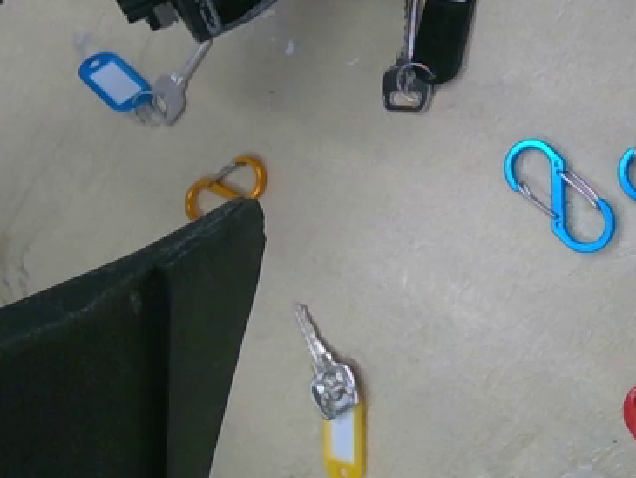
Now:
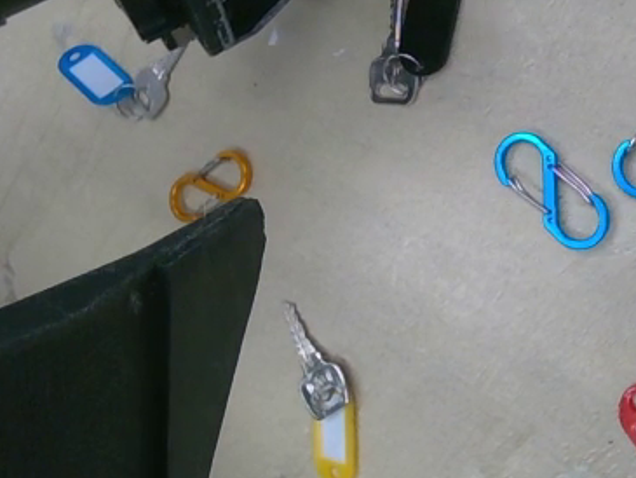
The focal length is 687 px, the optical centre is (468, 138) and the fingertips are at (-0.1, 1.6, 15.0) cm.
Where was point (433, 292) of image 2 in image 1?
[442, 294]
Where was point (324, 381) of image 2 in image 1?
[334, 381]
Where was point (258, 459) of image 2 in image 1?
[267, 459]
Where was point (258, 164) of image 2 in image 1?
[273, 170]
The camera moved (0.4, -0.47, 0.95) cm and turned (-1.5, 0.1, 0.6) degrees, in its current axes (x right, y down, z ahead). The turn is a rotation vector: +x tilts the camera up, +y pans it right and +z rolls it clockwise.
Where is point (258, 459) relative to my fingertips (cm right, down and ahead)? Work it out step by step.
Same point in image 1: (267, 459)
Lens distortion: small
Corrected for the turn = (267, 459) rotated by (1.5, -0.1, -0.6) degrees = (271, 440)
Parallax in y = 440 - 459 = -19 px
Pixels from centre = 440 - 138 = 302 px
Depth = (focal length * move down - pixels from centre * move ahead) / parallax = (687 * (-0.47) - 302 * 0.95) / (-19) = (-322.89 - 286.9) / (-19) = -609.79 / (-19) = 32.1 cm
Right of the camera ≈ -9.9 cm
Down from the camera ≈ 15.2 cm
From the fingertips = (right, down, depth) - fingertips = (-9.9, 15.2, 32.1) - (-0.1, 1.6, 15.0) = (-9.8, 13.6, 17.1) cm
If I closed now, would that point be between the fingertips? no
